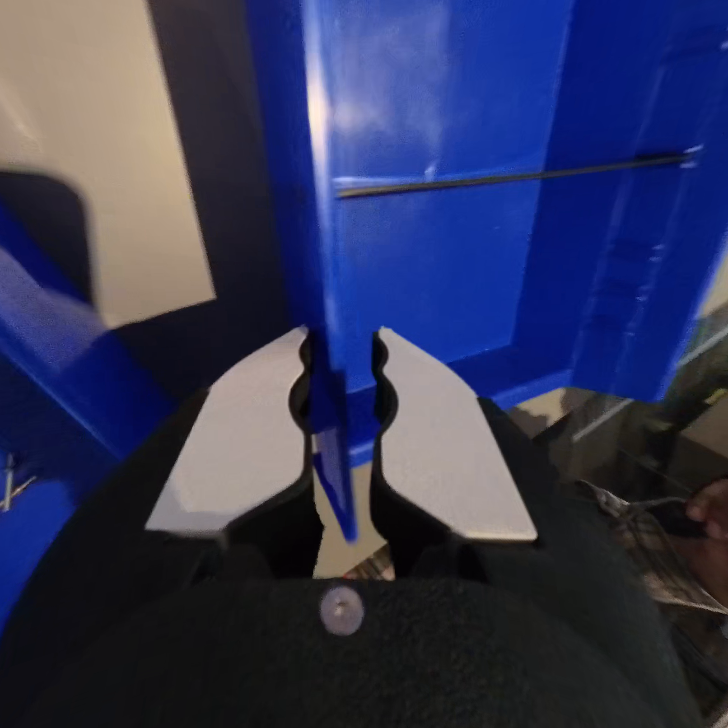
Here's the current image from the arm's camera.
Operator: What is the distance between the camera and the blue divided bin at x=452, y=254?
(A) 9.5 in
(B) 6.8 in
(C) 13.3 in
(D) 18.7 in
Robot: (A)
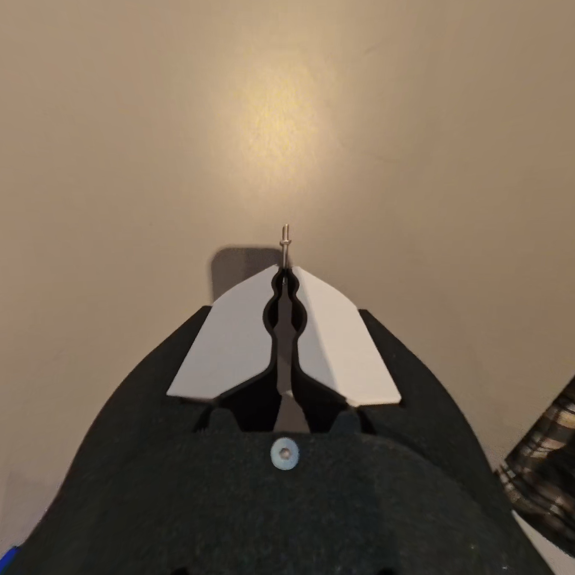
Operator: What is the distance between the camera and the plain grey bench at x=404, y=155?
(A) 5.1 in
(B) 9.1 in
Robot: (A)
